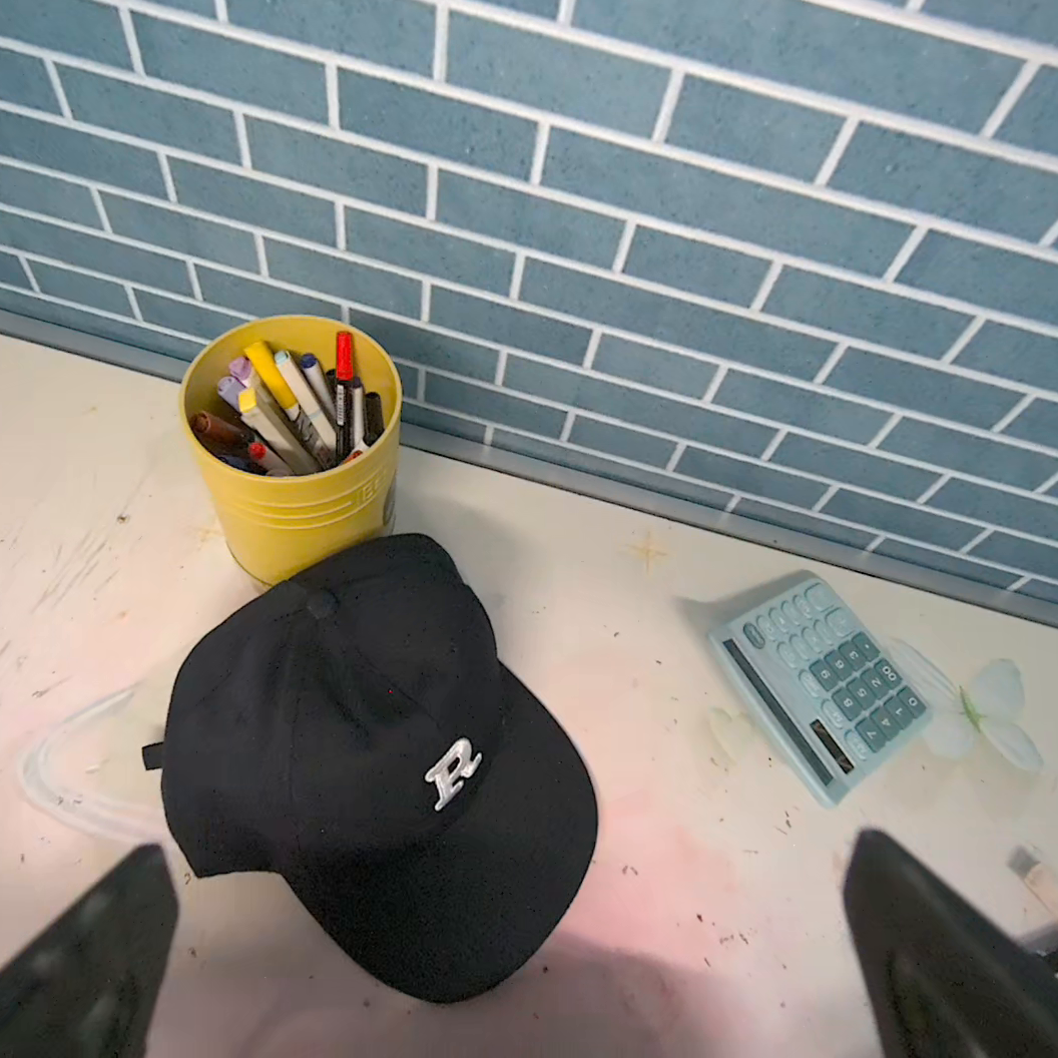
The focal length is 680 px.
Q1. Is the yellow cup more than 5.7 centimetres wide, edge to edge?
A1. yes

Q2. How far off is the marker at (266, 421) from whoever took this picture?
A2. 38.6 centimetres

